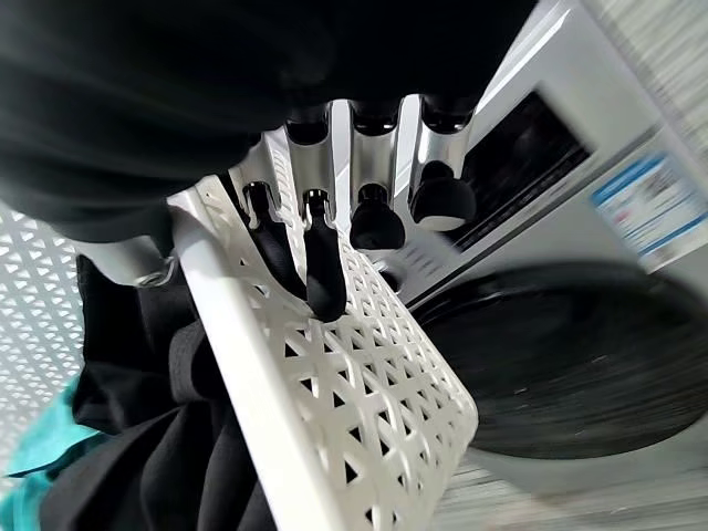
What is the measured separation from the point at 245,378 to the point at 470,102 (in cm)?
9.4

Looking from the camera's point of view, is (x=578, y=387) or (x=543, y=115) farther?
(x=578, y=387)

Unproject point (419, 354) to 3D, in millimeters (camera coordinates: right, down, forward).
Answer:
(47, 41, 199)

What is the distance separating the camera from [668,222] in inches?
13.92

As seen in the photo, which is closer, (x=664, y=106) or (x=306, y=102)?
(x=306, y=102)

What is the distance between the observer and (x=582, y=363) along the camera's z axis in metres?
0.491

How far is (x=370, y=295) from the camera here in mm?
199

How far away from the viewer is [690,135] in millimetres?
313

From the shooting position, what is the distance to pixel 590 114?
1.069 ft

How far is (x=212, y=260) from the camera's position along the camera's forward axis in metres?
0.103

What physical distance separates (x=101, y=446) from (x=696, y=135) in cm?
50.6

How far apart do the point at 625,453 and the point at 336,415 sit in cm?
72.4

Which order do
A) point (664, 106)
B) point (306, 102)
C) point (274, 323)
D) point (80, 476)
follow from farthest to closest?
point (664, 106)
point (80, 476)
point (274, 323)
point (306, 102)

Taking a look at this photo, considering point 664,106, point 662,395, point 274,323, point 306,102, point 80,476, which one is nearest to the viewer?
point 306,102

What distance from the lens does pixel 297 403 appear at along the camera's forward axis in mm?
86

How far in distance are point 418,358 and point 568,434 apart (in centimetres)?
57.3

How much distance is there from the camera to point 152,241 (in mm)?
95

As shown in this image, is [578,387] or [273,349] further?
[578,387]

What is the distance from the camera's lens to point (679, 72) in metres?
0.294

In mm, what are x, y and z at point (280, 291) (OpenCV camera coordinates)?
(-19, 3, 119)

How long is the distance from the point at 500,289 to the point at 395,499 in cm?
40.9

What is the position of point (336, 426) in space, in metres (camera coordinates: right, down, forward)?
(0.000, 0.038, 0.092)

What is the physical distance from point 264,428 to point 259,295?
0.039m
